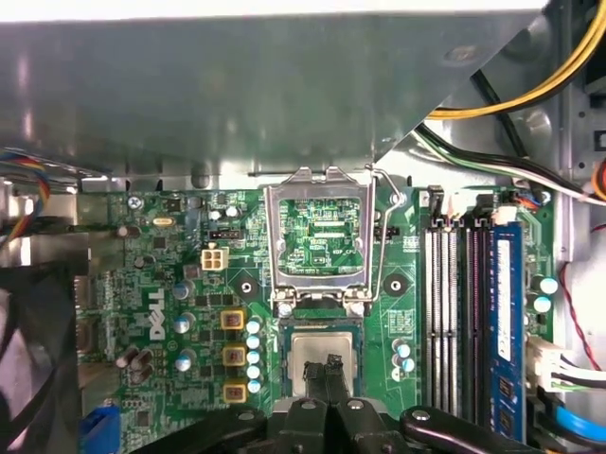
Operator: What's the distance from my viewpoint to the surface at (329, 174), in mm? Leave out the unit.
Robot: 159
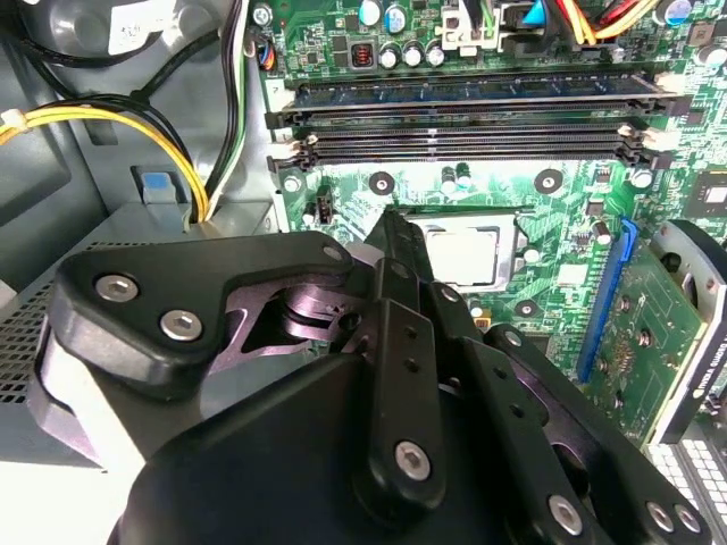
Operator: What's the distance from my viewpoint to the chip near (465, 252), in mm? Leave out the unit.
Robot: 223
